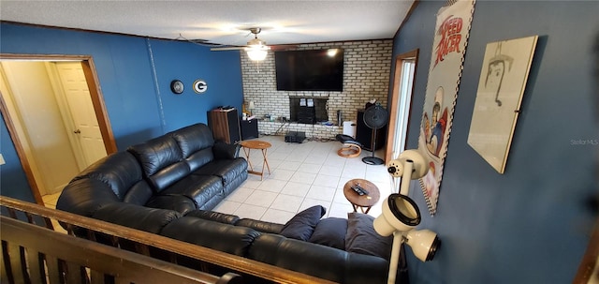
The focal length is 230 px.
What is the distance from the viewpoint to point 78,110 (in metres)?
3.66

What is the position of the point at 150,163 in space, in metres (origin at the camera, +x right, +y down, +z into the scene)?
(-1.86, 0.27, 2.89)

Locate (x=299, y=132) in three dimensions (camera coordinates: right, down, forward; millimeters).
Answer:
(-12, -245, 6094)

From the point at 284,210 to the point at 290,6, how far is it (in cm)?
236

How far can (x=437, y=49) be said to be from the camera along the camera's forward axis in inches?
54.9

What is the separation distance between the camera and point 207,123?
548 centimetres

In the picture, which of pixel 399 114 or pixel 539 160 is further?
pixel 399 114

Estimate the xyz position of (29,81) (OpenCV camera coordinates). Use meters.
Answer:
(-3.83, -0.86, 3.30)

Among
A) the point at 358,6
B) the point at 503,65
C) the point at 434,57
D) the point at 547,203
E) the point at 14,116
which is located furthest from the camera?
the point at 14,116

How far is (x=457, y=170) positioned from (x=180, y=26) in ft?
10.9

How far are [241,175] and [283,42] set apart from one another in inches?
121

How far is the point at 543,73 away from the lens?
0.51 metres

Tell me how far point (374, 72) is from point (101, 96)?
4986mm

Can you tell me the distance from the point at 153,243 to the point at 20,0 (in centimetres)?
211

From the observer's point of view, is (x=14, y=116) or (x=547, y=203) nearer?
(x=547, y=203)

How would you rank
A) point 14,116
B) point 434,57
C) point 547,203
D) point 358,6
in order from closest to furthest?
1. point 547,203
2. point 434,57
3. point 358,6
4. point 14,116

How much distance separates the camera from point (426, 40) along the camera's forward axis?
175 cm

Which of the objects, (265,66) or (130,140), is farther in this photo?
(265,66)

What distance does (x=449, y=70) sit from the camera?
3.78ft

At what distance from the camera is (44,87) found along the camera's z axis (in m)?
3.46

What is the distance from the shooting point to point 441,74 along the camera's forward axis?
131 centimetres

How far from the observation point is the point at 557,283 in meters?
0.44

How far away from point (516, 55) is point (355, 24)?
2.86 meters
